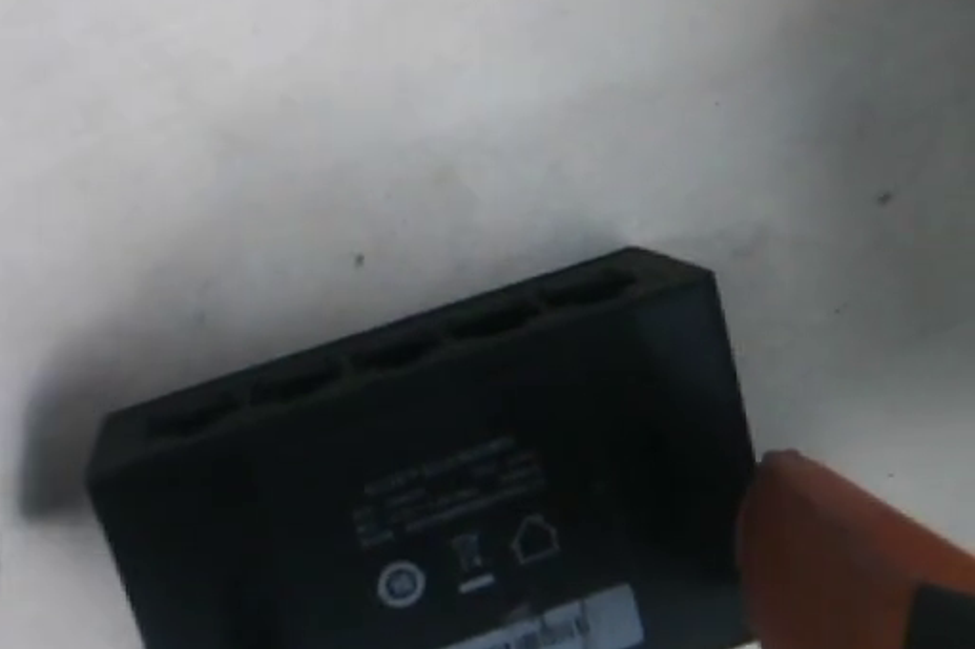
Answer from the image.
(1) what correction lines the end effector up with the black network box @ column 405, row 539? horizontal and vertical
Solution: 0.4 cm right; 0.2 cm down
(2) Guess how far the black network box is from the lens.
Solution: about 11.8 cm
